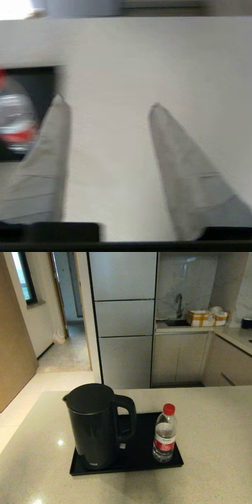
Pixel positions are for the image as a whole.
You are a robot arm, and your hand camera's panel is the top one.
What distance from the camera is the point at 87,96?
0.506 m

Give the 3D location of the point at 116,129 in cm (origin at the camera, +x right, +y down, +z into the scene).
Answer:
(-2.1, 0.8, 47.1)

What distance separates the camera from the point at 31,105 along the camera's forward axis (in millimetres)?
475

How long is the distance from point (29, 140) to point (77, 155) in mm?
98

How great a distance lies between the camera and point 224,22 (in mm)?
657

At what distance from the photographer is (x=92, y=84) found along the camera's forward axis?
52.4 centimetres

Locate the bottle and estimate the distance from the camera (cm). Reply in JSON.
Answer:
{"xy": [6, 111], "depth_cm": 33.1}

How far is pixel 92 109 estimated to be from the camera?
0.491 m

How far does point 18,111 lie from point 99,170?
7.24 inches

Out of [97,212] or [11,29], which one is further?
[11,29]

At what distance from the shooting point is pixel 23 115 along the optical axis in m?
0.362

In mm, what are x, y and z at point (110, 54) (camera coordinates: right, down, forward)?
(-41, -182, 573)

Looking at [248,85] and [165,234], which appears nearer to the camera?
[165,234]

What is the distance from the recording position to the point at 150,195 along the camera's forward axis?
0.412 meters

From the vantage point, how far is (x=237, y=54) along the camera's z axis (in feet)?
1.964

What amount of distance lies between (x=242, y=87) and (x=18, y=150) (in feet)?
1.660

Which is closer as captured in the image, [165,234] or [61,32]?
[165,234]

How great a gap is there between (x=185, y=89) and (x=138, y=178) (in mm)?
239
